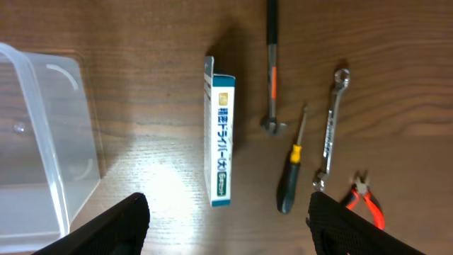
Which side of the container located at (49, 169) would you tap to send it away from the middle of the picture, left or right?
right
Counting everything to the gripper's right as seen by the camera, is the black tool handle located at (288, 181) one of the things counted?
yes
